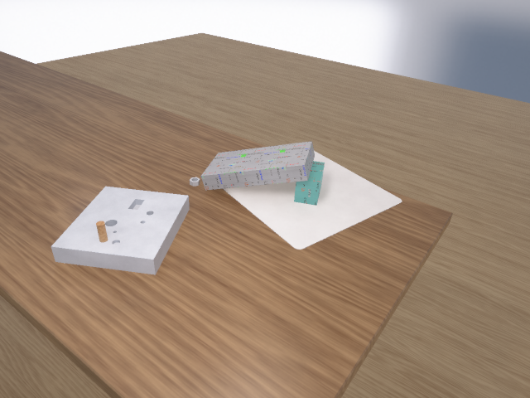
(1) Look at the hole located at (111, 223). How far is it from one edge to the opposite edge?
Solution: 19 mm
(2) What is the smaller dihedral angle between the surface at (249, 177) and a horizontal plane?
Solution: 90°
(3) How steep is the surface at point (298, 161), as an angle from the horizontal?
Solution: 16°
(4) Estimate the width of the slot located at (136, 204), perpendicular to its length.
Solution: 18 mm
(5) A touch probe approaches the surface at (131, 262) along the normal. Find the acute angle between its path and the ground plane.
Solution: 0°
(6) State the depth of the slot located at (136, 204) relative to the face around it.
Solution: 12 mm
